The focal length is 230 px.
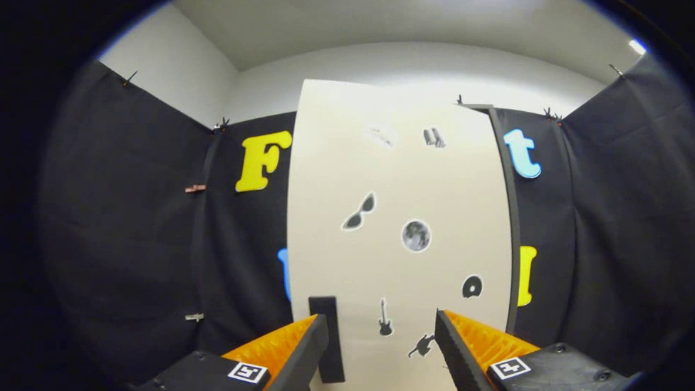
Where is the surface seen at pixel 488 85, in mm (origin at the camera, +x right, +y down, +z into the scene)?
(737, -732, 988)

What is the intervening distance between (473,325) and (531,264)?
0.946 meters

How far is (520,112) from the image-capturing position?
2.875ft

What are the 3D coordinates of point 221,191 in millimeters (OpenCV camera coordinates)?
(-613, -38, 1013)

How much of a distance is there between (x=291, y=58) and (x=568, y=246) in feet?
6.880

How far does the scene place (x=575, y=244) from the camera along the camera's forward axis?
0.662m

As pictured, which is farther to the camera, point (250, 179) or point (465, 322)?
point (250, 179)

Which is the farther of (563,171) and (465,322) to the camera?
(563,171)

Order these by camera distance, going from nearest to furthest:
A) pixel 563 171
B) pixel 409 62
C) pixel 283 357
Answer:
1. pixel 283 357
2. pixel 563 171
3. pixel 409 62

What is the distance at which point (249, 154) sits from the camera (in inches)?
41.00

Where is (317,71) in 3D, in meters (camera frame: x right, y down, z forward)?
(-0.214, -0.893, 1.268)

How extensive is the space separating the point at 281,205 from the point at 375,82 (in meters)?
0.885

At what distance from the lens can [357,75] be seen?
3.891 ft

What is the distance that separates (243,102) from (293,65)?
429 mm

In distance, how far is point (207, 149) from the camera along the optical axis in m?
1.113

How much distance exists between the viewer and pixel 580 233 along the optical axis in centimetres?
65.1

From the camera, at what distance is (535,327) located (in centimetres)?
61.6

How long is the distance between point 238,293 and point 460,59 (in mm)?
1858

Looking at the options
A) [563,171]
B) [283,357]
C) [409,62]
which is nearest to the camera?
[283,357]

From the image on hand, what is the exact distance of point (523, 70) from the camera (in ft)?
3.152

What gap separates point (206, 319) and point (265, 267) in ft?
1.725

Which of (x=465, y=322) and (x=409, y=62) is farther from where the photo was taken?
(x=409, y=62)

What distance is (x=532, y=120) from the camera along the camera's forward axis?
850 mm
